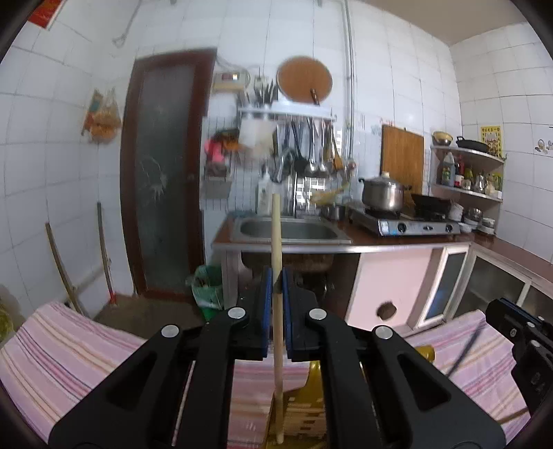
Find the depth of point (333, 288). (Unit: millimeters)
1096 mm
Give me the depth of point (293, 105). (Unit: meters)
1.185 m
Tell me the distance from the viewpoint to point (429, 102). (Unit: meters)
1.286 m
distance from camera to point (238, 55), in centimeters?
109.3 cm
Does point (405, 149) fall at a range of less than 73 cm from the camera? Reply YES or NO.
NO
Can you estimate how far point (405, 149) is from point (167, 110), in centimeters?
172.1 cm
